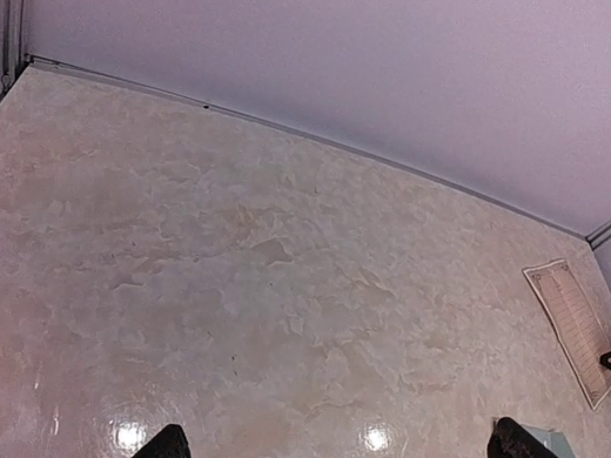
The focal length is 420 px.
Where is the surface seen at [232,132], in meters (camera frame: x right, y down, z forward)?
(-0.089, -0.116, 0.487)

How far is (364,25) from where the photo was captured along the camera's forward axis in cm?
44.5

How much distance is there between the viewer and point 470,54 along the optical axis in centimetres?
47.6

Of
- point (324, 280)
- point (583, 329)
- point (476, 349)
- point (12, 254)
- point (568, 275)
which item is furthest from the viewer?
point (568, 275)

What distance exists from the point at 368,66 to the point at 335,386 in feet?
1.237

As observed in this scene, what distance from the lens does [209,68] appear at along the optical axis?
0.481 metres

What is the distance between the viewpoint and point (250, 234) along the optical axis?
412 millimetres

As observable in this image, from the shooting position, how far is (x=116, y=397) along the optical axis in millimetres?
268

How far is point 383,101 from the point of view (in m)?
0.539

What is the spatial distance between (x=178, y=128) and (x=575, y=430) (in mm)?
652

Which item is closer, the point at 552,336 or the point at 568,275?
the point at 552,336

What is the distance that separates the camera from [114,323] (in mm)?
301

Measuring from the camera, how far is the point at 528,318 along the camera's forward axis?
0.532 m

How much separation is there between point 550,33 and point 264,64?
379 millimetres

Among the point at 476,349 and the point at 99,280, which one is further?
the point at 476,349

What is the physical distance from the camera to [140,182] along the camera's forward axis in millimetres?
390

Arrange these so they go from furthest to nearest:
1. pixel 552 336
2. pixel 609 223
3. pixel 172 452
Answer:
pixel 609 223 → pixel 552 336 → pixel 172 452

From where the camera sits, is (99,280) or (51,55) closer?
(99,280)

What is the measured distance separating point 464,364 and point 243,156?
1.141 feet

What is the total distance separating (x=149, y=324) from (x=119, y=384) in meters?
0.056

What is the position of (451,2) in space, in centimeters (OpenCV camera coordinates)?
(16.8, -26.9, 41.9)

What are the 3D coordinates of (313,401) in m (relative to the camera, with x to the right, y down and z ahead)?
(0.005, 0.146, 0.334)

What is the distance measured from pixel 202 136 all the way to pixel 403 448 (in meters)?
0.391
